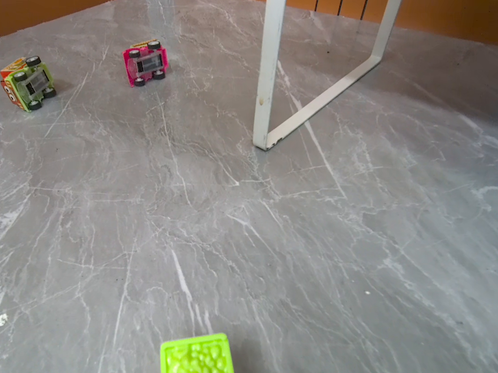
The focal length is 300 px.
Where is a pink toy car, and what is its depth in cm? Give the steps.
Location: (146, 60)
Opposite edges: (126, 68), (167, 58)
Size in pixels = √((167 - 126)² + (68 - 58)²) = 42 px
Real size ≈ 4.3 cm
Depth = focal length · real size / size in pixels = 300 · 4.3 / 42 = 30.7 cm
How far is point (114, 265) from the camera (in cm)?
16.8
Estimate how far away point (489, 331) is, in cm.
13.6
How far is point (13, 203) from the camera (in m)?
0.203
